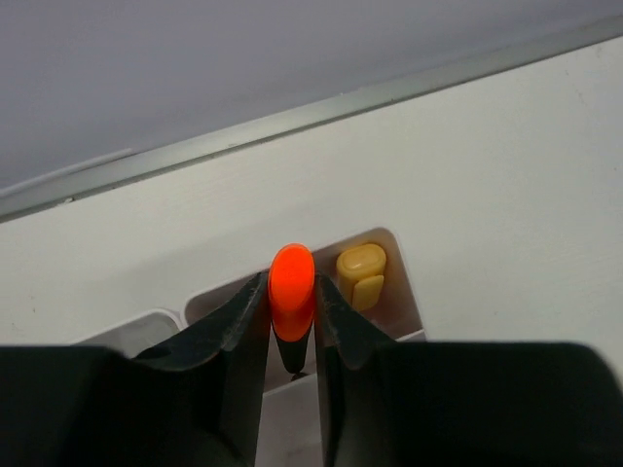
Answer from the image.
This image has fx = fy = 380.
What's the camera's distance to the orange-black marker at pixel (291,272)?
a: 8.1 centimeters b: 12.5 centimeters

b: 12.5 centimeters

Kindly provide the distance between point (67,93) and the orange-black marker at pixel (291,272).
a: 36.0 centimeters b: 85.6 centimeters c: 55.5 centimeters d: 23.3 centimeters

d: 23.3 centimeters

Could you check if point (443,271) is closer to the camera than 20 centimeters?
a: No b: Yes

a: No

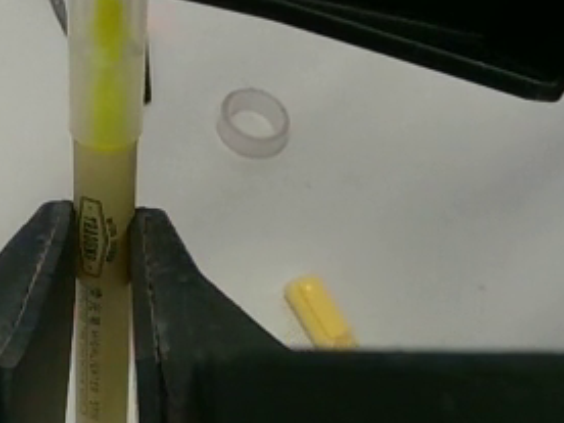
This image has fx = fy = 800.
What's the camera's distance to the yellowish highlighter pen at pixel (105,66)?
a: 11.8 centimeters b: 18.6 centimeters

a: 11.8 centimeters

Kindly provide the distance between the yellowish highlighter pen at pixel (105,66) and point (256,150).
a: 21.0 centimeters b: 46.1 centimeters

b: 46.1 centimeters

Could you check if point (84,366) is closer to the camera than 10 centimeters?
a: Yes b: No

b: No

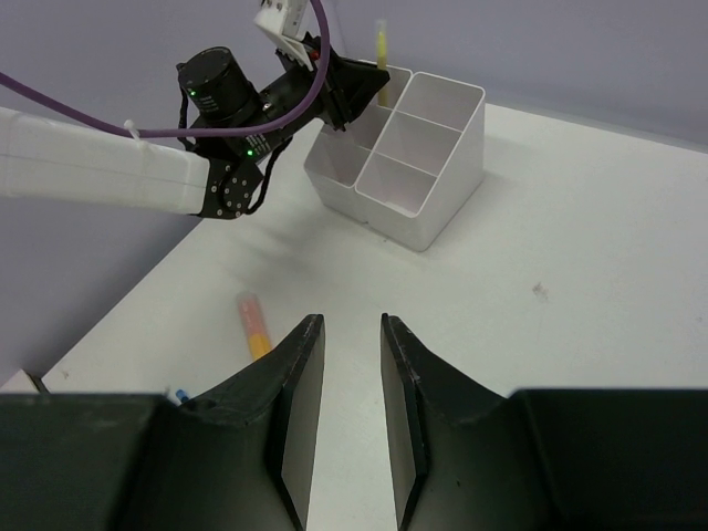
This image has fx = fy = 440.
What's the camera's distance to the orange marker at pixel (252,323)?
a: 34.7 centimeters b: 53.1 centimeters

b: 53.1 centimeters

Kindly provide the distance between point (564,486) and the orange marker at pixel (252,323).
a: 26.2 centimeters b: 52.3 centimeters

b: 52.3 centimeters

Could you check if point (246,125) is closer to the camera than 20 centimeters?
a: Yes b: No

b: No

